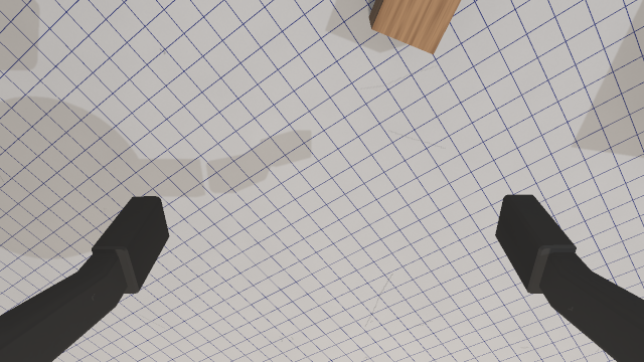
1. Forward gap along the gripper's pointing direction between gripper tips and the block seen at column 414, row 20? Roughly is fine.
6 cm along the approach axis.
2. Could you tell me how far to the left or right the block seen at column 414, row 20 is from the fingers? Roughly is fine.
My estimate is 3 cm right.
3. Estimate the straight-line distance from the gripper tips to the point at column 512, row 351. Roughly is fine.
Around 21 cm, I'd say.
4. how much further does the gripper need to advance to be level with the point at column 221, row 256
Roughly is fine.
That'd be 9 cm.
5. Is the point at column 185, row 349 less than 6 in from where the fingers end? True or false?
false
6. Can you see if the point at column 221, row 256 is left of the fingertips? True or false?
true
